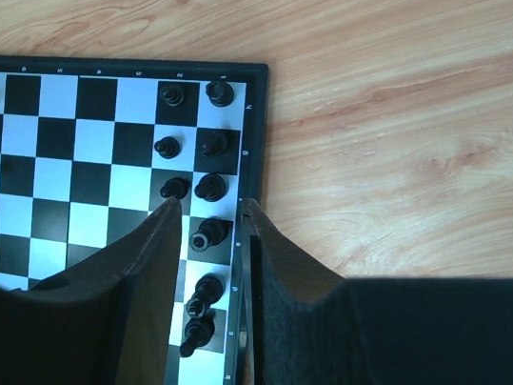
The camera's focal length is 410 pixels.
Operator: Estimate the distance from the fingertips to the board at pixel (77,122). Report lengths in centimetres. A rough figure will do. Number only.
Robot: 20
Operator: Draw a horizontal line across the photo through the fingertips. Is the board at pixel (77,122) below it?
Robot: no
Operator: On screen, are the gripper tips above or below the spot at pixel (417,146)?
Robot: below
